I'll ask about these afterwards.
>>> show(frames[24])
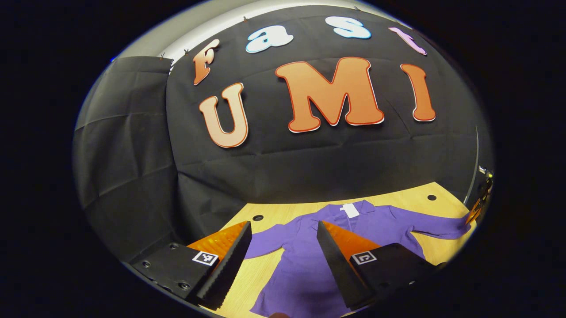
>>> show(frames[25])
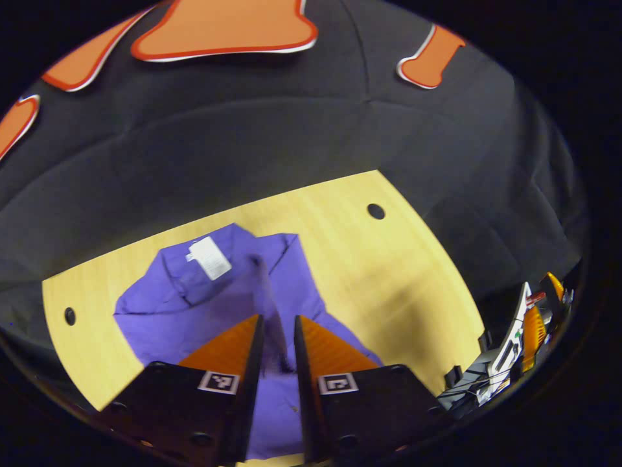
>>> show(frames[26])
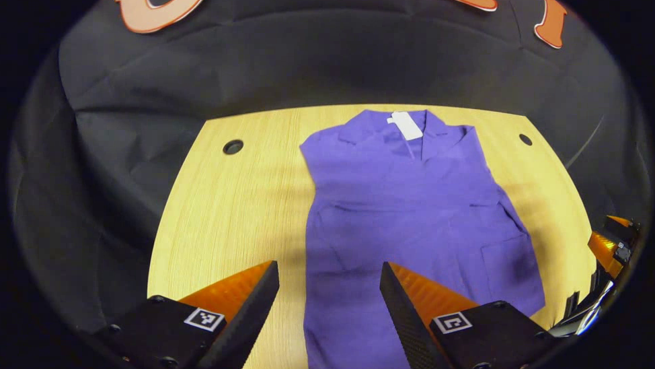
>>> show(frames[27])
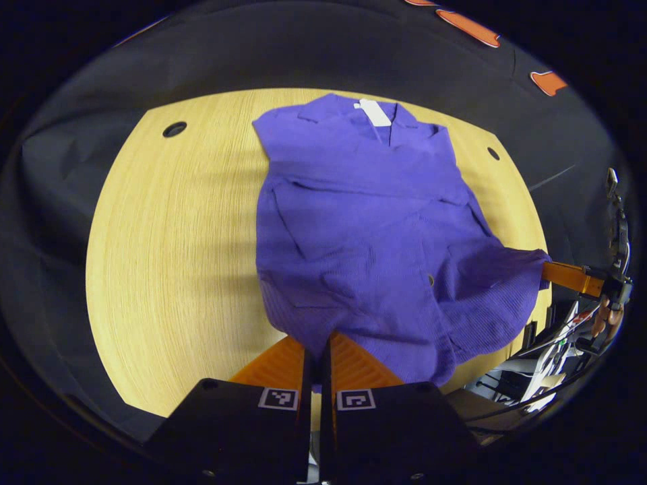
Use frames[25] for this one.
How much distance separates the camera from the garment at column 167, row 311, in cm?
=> Its depth is about 31.9 cm.
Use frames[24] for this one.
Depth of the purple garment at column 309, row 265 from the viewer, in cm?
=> I'd estimate 31.0 cm.
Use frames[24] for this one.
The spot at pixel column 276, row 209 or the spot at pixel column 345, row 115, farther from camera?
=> That would be the spot at pixel column 276, row 209.
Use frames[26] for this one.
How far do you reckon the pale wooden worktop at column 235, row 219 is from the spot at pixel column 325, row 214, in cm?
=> Roughly 18.0 cm.
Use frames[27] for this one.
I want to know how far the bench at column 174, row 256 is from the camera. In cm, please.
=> 26.0 cm.
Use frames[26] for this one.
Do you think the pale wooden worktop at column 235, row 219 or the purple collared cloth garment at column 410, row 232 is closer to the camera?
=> Pretty sure it's the purple collared cloth garment.
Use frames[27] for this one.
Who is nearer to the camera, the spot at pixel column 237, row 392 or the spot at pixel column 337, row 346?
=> It's the spot at pixel column 237, row 392.
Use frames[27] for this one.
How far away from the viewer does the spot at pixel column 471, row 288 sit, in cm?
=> Somewhere near 28.5 cm.
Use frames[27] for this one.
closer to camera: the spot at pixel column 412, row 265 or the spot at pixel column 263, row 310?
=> I'd say the spot at pixel column 263, row 310.
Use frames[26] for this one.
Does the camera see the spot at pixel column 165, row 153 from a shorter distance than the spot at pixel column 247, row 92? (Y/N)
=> N
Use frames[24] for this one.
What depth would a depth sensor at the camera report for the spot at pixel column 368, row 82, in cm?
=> 37.8 cm from the camera.
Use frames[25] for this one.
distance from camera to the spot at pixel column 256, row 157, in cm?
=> That's 33.6 cm.
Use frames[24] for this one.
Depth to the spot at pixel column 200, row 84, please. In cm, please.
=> About 58.9 cm from the camera.
